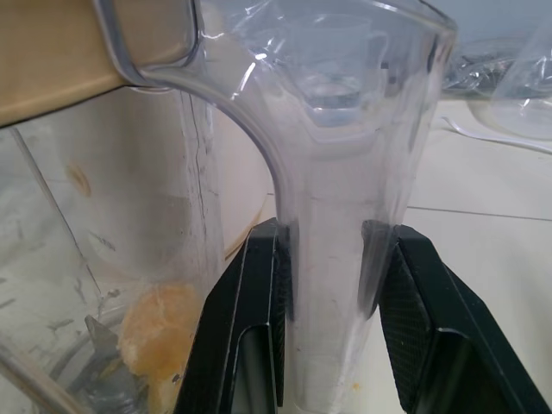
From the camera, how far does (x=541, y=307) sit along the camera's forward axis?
0.191 meters

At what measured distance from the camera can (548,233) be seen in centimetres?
23.9

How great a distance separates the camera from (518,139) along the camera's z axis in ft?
1.156

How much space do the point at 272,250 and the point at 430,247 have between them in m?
0.035

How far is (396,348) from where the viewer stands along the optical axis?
0.235 ft

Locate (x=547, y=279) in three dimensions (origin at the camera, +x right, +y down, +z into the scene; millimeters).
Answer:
(171, 44, 207)

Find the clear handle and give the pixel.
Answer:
(333, 216)

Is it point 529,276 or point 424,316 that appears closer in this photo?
point 424,316

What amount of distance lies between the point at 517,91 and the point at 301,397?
46.3 cm

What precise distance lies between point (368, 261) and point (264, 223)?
2.5 centimetres

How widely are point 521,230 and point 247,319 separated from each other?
0.855ft

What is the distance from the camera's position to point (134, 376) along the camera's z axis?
128 millimetres

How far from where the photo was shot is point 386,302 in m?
0.077

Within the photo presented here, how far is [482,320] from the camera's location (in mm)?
61

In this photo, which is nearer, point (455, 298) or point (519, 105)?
point (455, 298)

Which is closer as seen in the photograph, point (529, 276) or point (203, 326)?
point (203, 326)

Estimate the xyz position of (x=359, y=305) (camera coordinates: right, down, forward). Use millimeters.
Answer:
(21, 23, 80)

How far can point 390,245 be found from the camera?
7.5 centimetres
